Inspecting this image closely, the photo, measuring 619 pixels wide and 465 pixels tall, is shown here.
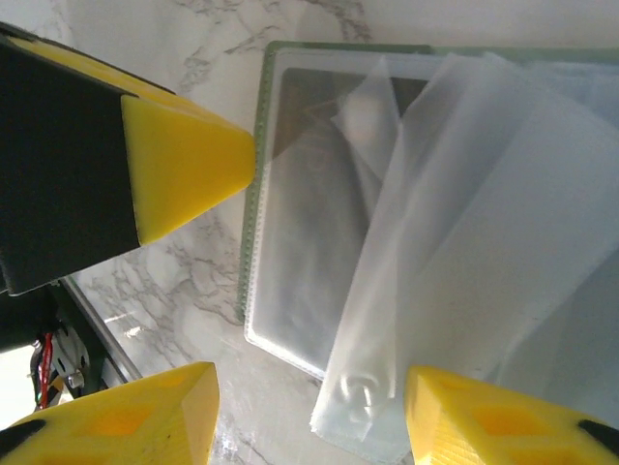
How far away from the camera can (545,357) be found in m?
0.087

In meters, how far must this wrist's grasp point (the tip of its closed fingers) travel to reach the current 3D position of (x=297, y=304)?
0.038

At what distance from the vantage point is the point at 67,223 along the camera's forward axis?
8.5cm

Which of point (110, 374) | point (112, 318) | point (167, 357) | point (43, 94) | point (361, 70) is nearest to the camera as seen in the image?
point (43, 94)

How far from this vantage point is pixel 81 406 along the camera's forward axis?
6.9 cm

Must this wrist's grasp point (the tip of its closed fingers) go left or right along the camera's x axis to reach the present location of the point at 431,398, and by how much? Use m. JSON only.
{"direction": "right", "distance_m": 0.023}

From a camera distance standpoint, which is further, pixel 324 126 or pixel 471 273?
pixel 324 126

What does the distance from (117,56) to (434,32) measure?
17.4cm

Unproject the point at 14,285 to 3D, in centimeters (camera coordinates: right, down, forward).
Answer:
(-6.7, 1.1, 8.6)

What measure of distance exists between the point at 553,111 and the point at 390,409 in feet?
0.272

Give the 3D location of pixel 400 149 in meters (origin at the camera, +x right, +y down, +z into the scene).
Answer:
(0.024, -0.022, 0.098)

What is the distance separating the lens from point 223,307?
6.78 inches

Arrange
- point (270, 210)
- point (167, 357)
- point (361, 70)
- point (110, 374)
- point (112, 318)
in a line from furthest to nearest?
point (110, 374), point (112, 318), point (167, 357), point (270, 210), point (361, 70)

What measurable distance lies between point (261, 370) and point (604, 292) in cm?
12.5

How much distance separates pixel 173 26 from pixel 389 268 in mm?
145

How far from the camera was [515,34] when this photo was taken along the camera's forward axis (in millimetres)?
87

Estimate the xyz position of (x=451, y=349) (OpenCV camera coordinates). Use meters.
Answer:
(0.035, 0.028, 0.094)

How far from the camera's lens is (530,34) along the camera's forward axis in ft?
0.279

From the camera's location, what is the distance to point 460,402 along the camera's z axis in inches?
2.76

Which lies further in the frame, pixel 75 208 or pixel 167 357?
pixel 167 357

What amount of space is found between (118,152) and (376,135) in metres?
0.064

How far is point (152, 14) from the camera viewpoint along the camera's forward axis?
17.5 centimetres

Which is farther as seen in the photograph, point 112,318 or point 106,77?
point 112,318

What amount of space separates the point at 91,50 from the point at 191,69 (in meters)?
0.099

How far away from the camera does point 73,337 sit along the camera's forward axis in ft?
0.921

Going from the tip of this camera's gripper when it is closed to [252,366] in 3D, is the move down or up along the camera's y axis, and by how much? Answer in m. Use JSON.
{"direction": "down", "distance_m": 0.021}

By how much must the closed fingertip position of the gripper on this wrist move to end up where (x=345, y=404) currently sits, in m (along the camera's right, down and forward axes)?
(0.010, 0.012, 0.014)
